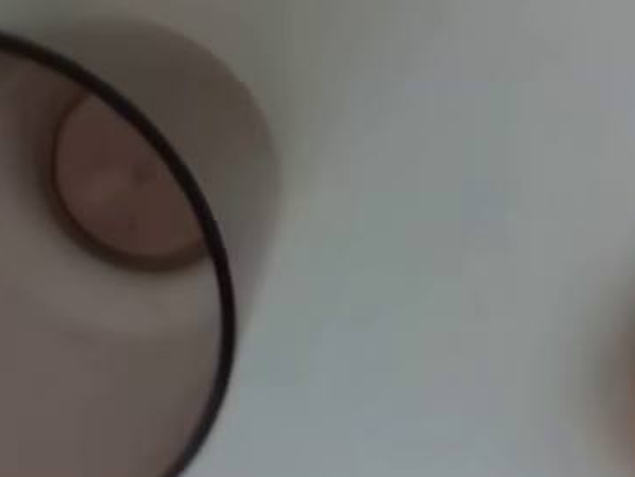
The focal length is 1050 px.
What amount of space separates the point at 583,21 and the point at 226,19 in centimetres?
7.0

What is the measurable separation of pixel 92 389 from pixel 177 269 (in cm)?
3.4

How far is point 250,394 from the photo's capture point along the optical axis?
22.9cm

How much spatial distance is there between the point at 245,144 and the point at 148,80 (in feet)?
0.078

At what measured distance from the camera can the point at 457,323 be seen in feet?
0.719

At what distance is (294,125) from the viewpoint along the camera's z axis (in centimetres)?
21.5

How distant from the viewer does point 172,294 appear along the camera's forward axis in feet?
0.757

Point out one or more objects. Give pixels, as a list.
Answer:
- cup [4, 276]

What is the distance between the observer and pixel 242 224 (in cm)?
22.1

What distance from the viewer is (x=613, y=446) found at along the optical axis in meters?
0.221

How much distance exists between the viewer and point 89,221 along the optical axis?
0.759 feet

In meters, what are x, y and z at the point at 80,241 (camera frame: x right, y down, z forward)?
(-0.051, 0.001, 0.231)

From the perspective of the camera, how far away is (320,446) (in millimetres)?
229

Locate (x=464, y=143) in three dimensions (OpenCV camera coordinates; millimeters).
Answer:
(29, -19, 211)

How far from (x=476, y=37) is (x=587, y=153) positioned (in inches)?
1.25
